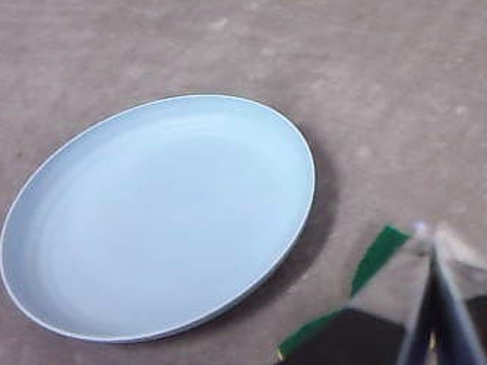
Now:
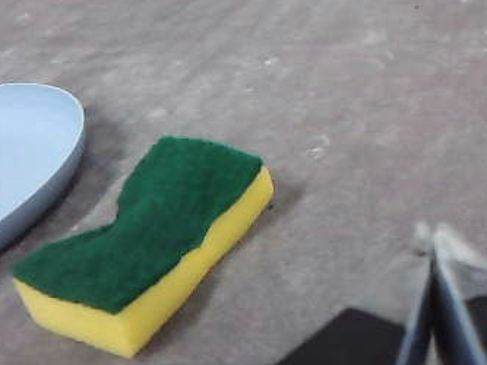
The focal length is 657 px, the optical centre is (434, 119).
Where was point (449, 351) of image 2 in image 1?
on the gripper
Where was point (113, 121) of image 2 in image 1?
[325, 151]
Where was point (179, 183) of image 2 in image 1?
hidden
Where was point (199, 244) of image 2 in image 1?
hidden
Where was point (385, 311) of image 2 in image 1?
on the gripper
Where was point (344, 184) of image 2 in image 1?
out of view
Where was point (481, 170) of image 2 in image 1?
out of view
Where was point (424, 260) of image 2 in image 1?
on the gripper
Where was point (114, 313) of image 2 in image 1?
out of view
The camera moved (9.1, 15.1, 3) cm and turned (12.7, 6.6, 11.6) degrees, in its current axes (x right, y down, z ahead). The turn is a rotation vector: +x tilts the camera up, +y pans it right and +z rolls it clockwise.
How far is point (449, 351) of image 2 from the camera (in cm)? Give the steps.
Match in image 1: it moves with the camera, so can't triangulate
Estimated depth ~ 10.7 cm
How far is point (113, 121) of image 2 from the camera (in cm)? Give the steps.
Match in image 1: (325, 151)
Lens distortion: small
Corrected for the turn = (325, 151) rotated by (-12.7, -6.6, -11.6) degrees = (264, 334)
Parallax in y = 334 - 121 = 213 px
Pixels from centre = 334 - 119 = 215 px
Depth = (focal length * move down - pixels from centre * move ahead) / parallax = (657 * 15.1 - 215 * 3) / 213 = (9920.7 - 645) / 213 = 9275.7 / 213 = 43.5 cm
